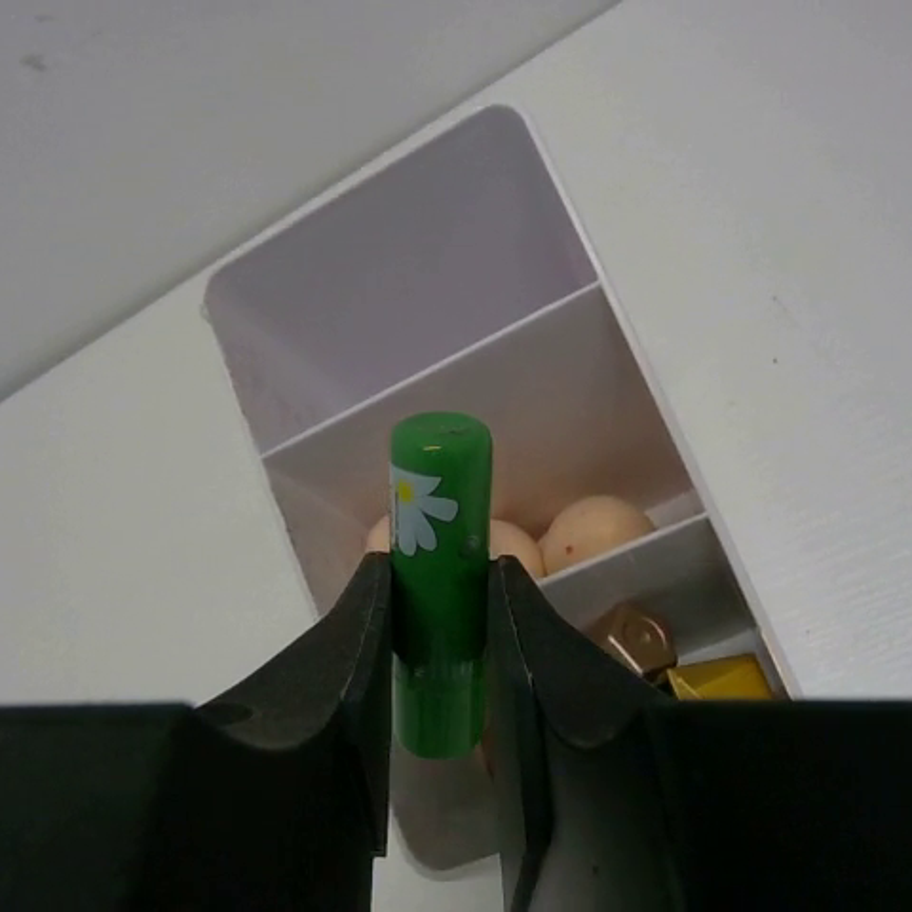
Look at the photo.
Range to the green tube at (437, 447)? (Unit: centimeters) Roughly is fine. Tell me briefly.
The green tube at (437, 447) sits about 12 centimetres away.
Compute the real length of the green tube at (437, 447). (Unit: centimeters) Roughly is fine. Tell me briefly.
6 centimetres end to end.
